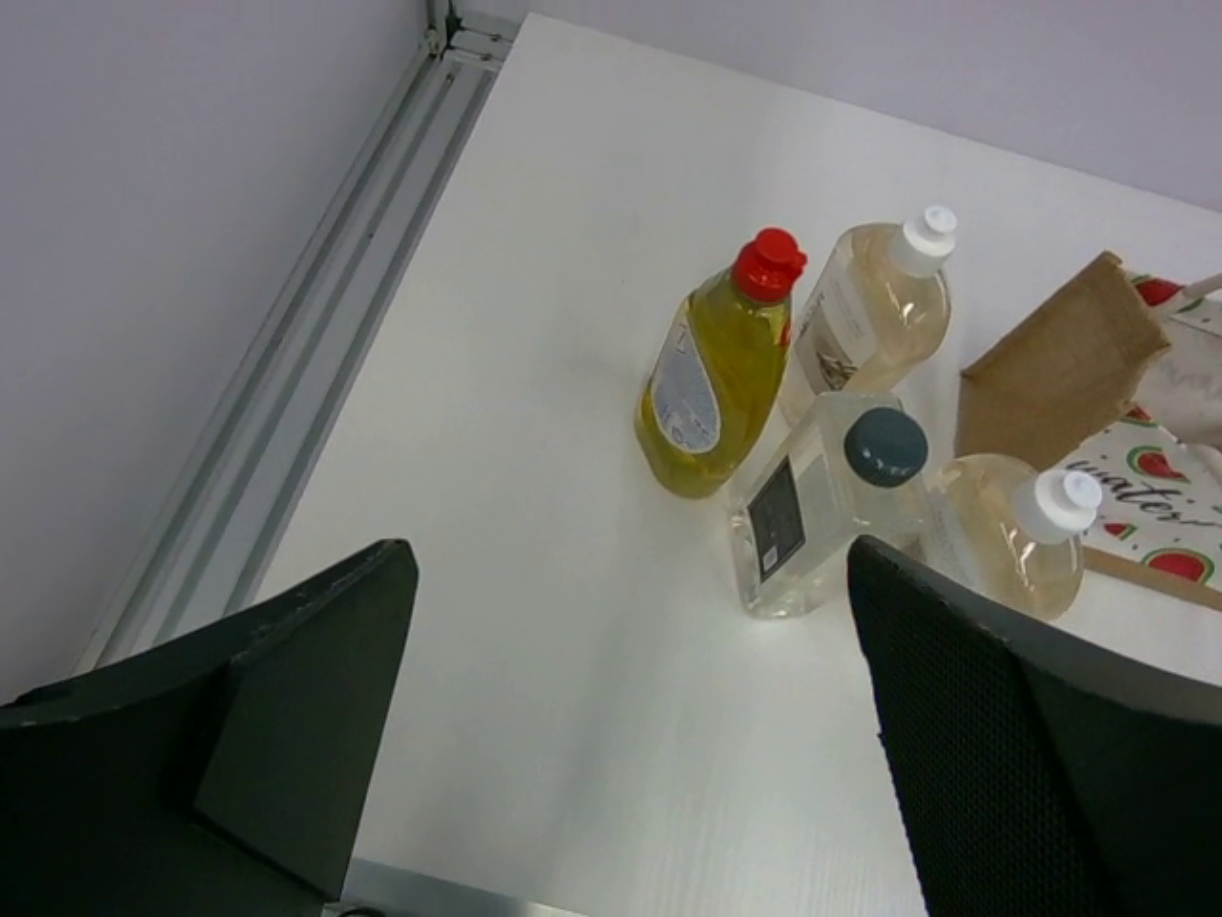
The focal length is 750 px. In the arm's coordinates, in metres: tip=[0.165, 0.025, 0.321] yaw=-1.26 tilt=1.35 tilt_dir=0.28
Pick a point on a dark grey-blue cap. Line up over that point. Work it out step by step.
Dark grey-blue cap: at (884, 440)
Spot straight below the gripper: (544, 745)
Gap right in the picture ≈ 0.136 m
Gap up in the picture ≈ 0.110 m
Picture right, in the arm's axes = (cos(yaw), sin(yaw)) = (cos(-1.26), sin(-1.26)) = (0.306, -0.952)
Picture up, in the arm's axes = (-sin(yaw), cos(yaw)) = (0.952, 0.306)
Move = gap right × picture right + gap up × picture up = 0.136 × (0.306, -0.952) + 0.110 × (0.952, 0.306) = (0.146, -0.096) m
Goal = tip + move = (0.165, 0.025) + (0.146, -0.096) = (0.311, -0.071) m
Length of the move = √(0.146² + (-0.096)²) = 0.175 m
Already lined up (within 0.02 m)? 0.175 ≥ 0.02, so no
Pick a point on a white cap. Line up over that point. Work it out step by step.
White cap: at (1054, 507)
Spot straight below the gripper: (544, 745)
Gap right in the picture ≈ 0.213 m
Gap up in the picture ≈ 0.083 m
Picture right, in the arm's axes = (cos(yaw), sin(yaw)) = (cos(-1.26), sin(-1.26)) = (0.306, -0.952)
Picture up, in the arm's axes = (-sin(yaw), cos(yaw)) = (0.952, 0.306)
Move = gap right × picture right + gap up × picture up = 0.213 × (0.306, -0.952) + 0.083 × (0.952, 0.306) = (0.144, -0.177) m
Goal = tip + move = (0.165, 0.025) + (0.144, -0.177) = (0.309, -0.152) m
Length of the move = √(0.144² + (-0.177)²) = 0.228 m
Already lined up (within 0.02 m)? 0.228 ≥ 0.02, so no
